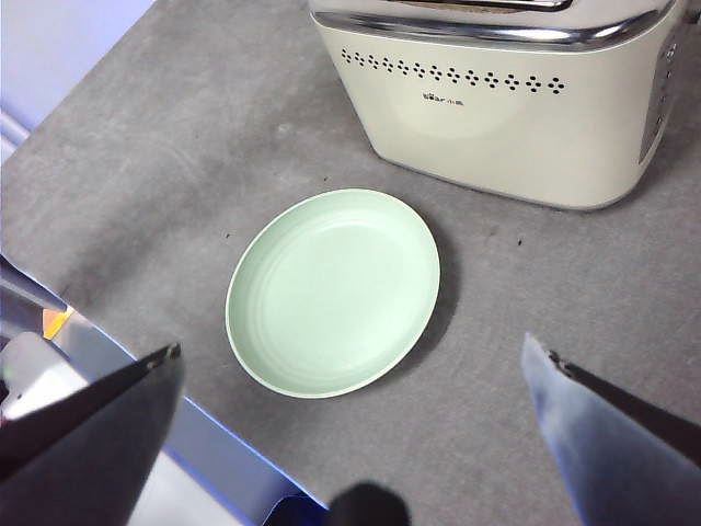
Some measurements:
Verify: width of the mint-green plate > 0.5 m? Format: JSON
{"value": false}
How far off is the mint-green plate from whoever took this picture, in m? Format: JSON
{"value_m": 0.444}
